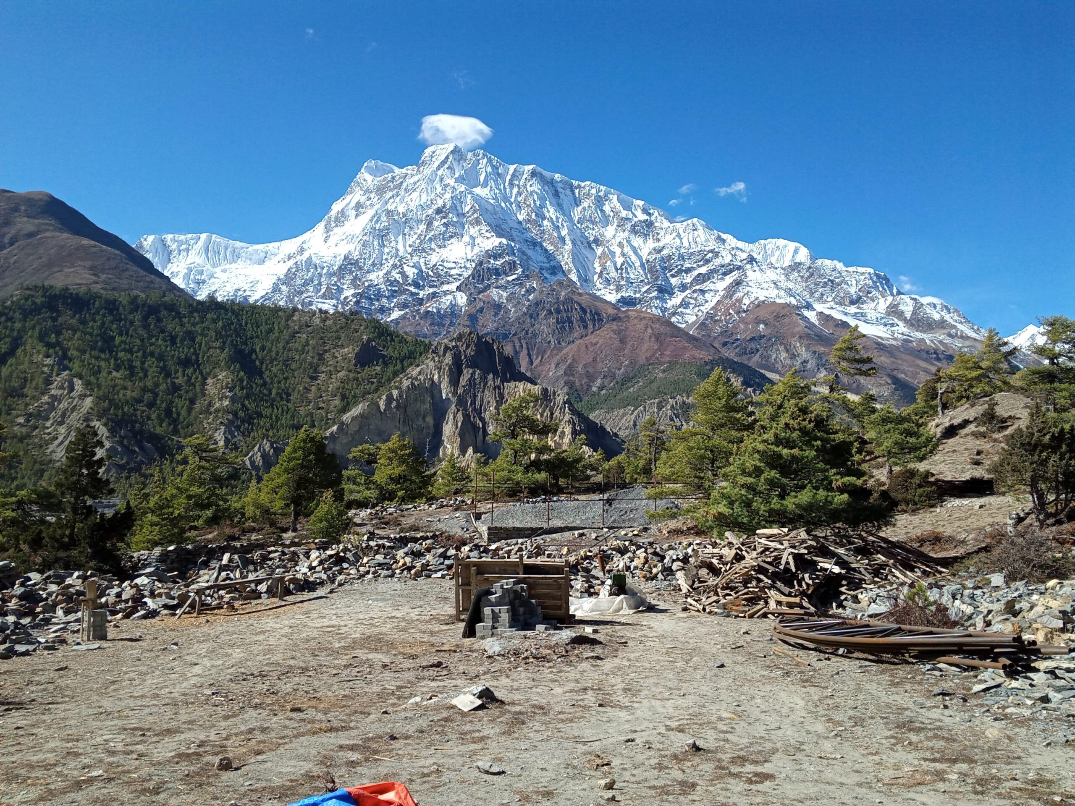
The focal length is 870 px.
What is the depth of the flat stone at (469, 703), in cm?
930.0
